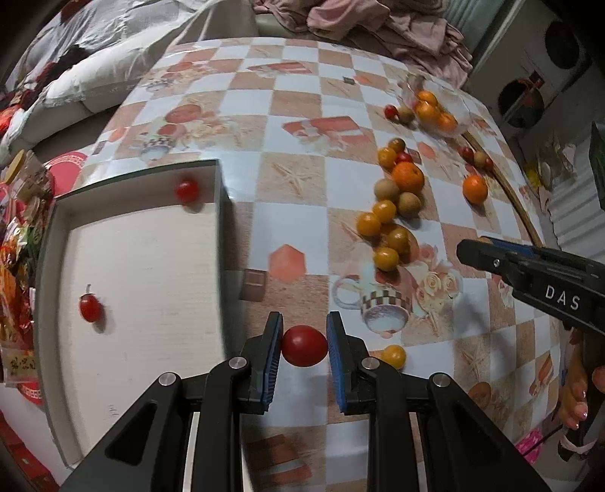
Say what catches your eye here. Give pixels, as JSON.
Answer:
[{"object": "tray", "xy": [223, 211]}]

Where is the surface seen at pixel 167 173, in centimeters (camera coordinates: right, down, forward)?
(-12.1, -7.5, 17.0)

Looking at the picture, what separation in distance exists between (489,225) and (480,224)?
0.02m

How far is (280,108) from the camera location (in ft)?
0.81

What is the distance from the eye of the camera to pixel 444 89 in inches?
10.64

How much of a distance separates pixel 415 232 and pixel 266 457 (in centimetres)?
25.0

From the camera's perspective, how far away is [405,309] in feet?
0.63

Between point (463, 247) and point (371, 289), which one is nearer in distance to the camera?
point (463, 247)

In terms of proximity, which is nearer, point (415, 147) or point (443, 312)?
point (443, 312)

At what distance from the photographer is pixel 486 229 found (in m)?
0.24

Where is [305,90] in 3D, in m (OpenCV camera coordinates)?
(0.001, -0.236, 0.268)

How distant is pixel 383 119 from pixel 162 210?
296 millimetres

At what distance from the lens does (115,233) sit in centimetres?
16.9

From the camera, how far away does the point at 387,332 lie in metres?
0.18

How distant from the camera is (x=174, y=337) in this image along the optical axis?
0.498 ft

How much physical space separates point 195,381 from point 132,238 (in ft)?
0.56

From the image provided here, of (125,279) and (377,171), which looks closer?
(125,279)

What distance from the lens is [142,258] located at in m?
0.17
